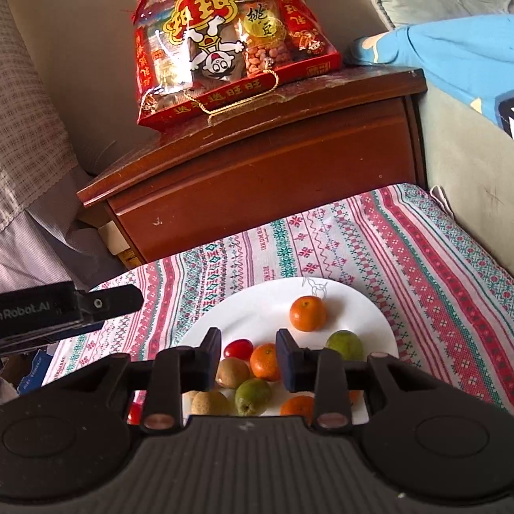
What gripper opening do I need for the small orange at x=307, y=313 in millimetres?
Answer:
about 31mm
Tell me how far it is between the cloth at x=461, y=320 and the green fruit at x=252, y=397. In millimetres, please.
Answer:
about 177mm
